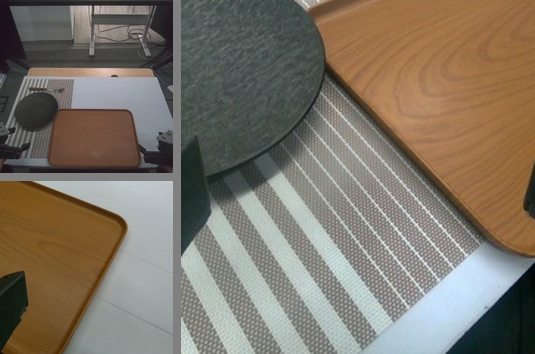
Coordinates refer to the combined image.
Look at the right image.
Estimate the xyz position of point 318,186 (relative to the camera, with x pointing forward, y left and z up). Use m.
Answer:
(0.210, 0.026, -0.006)

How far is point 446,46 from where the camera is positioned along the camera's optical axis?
0.930ft

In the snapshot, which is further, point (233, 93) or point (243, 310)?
point (233, 93)

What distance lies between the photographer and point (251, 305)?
0.172m

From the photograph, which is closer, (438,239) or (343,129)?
(438,239)

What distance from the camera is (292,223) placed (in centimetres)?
19.7

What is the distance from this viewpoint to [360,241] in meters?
0.197

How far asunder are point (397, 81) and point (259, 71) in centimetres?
10.7

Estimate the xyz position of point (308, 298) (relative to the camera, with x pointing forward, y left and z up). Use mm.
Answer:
(178, 28, -68)

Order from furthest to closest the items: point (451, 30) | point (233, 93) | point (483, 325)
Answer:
1. point (451, 30)
2. point (233, 93)
3. point (483, 325)

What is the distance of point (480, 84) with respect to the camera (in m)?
0.267

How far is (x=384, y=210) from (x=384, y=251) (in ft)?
0.089

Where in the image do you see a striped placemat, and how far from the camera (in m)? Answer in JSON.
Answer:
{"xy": [299, 259], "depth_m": 0.187}

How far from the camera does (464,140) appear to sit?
239 mm

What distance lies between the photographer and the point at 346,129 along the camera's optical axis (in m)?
0.235

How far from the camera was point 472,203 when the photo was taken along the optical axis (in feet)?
0.709

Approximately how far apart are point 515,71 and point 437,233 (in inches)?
6.65

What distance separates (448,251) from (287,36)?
19.8 centimetres
